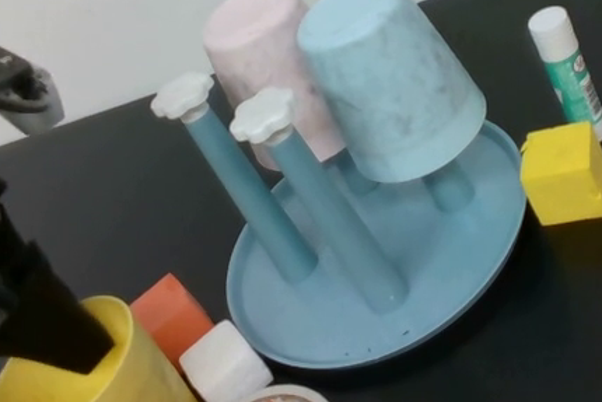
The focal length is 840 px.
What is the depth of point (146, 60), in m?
0.620
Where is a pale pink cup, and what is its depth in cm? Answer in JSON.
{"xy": [252, 51], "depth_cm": 36.5}
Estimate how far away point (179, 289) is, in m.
0.404
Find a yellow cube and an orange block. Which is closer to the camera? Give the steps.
Yellow cube: at (564, 160), depth ~ 36.0 cm
Orange block: at (165, 310), depth ~ 39.9 cm
Compare the depths: 36.0 < 39.9
Closer: yellow cube
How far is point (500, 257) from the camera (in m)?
0.362
